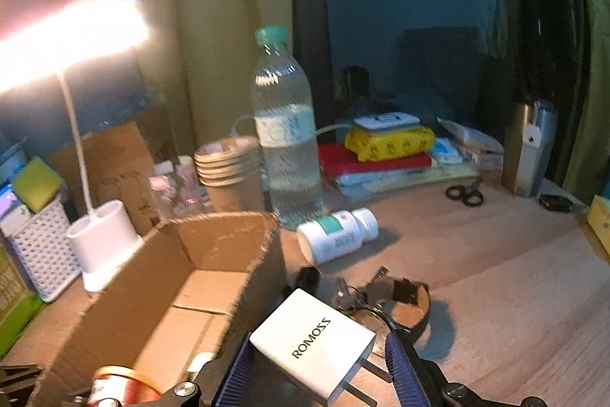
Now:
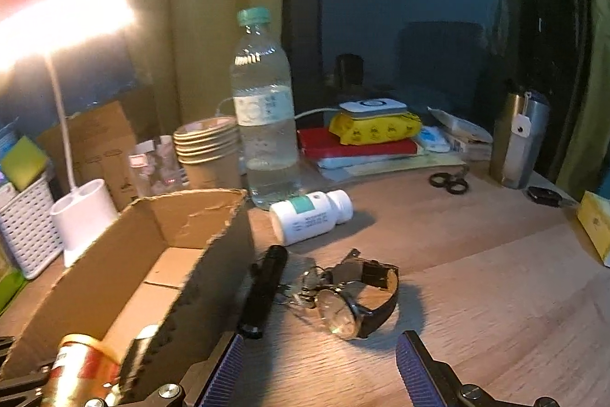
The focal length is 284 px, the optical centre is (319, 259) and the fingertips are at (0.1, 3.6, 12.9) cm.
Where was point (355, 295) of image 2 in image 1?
[388, 313]
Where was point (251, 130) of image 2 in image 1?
[275, 151]
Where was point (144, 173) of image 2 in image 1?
[166, 196]
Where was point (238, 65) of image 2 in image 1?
[259, 85]
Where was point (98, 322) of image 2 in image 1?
[127, 348]
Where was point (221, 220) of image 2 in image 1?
[254, 245]
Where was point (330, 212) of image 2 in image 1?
[358, 231]
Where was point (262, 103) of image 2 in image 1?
[286, 124]
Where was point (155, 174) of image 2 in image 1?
[176, 196]
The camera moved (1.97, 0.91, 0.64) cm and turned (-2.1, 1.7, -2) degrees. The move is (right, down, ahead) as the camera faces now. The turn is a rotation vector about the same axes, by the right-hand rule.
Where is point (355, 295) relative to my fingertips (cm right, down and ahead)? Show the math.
Same point in image 1: (388, 313)
Lens distortion: too large to triangulate
Estimated depth ≈ 22.8 cm
Right of the camera = (x − centre x) × depth ÷ focal length = (355 − 319) × 22.8 ÷ 284 = 2.9 cm
Down from the camera = (y − centre y) × depth ÷ focal length = (295 − 259) × 22.8 ÷ 284 = 2.9 cm
From the fingertips = (right, down, depth) − fingertips = (2.9, 2.9, 22.8) − (0.1, 3.6, 12.9) = (2.8, -0.7, 9.9) cm
Between the fingers? no
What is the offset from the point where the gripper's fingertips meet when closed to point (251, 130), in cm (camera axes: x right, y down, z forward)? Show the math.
Same point in image 1: (275, 151)
Lens distortion: too large to triangulate
Estimated depth ≈ 26.5 cm
Right of the camera ≈ -6.9 cm
Down from the camera ≈ -13.3 cm
From the fingertips = (right, down, depth) − fingertips = (-6.9, -13.3, 26.5) − (0.1, 3.6, 12.9) = (-7.0, -16.9, 13.6) cm
Between the fingers? no
